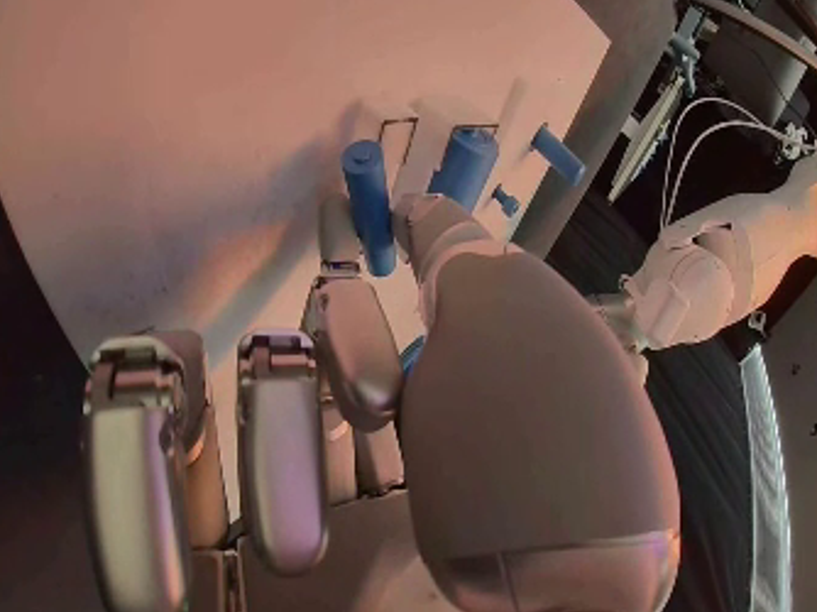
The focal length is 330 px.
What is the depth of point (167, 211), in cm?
8.3
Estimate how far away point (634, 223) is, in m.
1.969
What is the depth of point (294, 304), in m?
0.156
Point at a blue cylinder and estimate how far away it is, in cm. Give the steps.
Pixel: (473, 155)
Endpoints: (443, 154), (487, 175)
Span in pixels = √((487 - 443)² + (175 - 154)²) = 49 px
Actual span ≈ 2.2 cm
Depth = focal length × actual span / span in pixels = 330 × 2.2 / 49 = 14.8 cm
